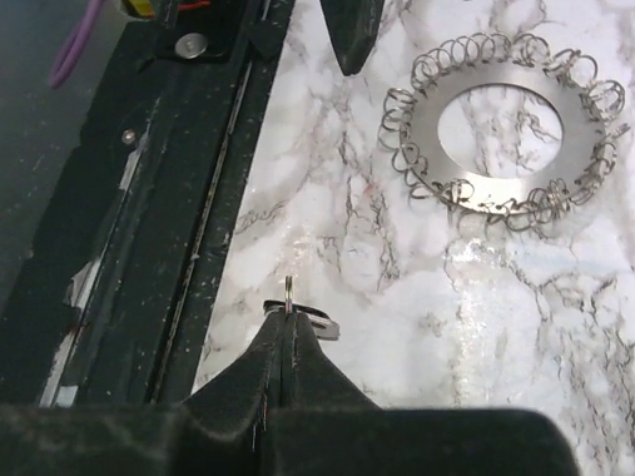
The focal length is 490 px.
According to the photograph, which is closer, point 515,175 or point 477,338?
point 477,338

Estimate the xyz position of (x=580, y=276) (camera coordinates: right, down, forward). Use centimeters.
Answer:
(16.2, 2.4, 30.3)

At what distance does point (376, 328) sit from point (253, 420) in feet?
0.780

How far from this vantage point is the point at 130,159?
1.273ft

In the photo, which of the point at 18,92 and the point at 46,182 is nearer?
the point at 46,182

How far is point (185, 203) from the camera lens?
36.9cm

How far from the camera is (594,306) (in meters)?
0.293

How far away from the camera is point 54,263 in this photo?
35.3 centimetres

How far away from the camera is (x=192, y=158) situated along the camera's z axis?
38.7cm

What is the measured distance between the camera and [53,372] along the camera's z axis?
12.39 inches

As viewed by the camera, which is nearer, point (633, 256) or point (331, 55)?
point (633, 256)

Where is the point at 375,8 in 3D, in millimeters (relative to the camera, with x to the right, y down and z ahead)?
(15, -61, 134)

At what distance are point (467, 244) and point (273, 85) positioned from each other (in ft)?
0.675

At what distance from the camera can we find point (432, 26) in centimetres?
41.5

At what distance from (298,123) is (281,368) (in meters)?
0.309

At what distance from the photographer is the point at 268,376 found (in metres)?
0.095

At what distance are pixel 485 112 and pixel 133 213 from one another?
27.3cm

